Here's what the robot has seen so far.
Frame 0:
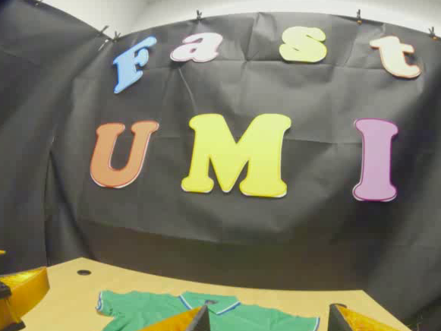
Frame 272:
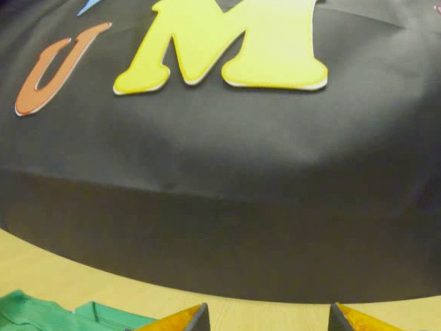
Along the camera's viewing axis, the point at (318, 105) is twenty-nine centimetres out.
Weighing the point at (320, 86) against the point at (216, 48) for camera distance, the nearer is the point at (320, 86).
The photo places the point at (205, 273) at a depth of thirty-three centimetres.
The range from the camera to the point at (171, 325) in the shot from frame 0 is ten centimetres.
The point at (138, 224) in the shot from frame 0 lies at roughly eighty centimetres from the camera.
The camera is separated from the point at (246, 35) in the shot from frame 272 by thirty-four centimetres.
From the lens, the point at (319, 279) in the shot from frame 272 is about twenty-nine centimetres away.
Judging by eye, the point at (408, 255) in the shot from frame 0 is fifty-five centimetres from the camera.
